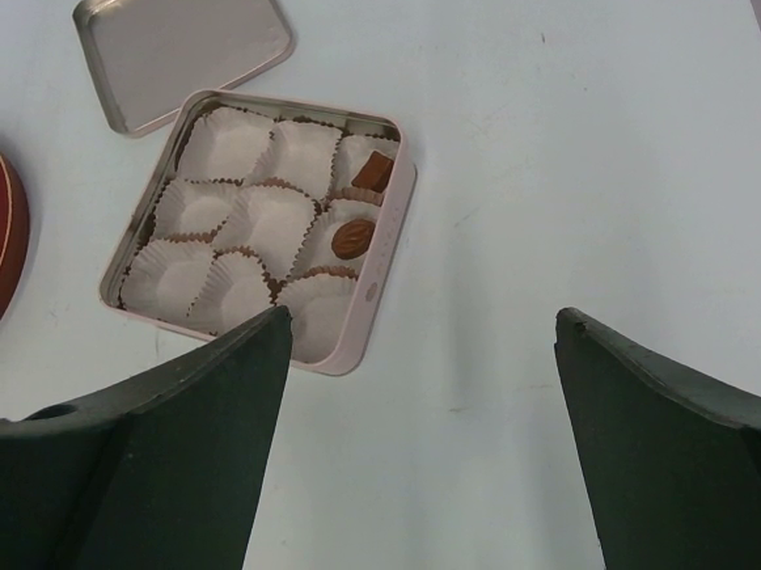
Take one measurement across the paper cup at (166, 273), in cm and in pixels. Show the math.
Physical span ≈ 5.9 cm
Edge pixels: (152, 317), (177, 242)
Span in pixels = √((177 − 152)² + (317 − 242)²) = 79 px
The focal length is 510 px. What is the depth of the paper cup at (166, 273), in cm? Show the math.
Distance = focal length × physical span / span in pixels = 510 × 5.9 / 79 = 38.1 cm
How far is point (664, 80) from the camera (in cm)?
39.8
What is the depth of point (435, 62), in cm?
43.3
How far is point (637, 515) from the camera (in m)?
0.092
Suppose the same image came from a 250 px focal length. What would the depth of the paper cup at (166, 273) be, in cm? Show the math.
Distance = focal length × physical span / span in pixels = 250 × 5.9 / 79 = 18.7 cm
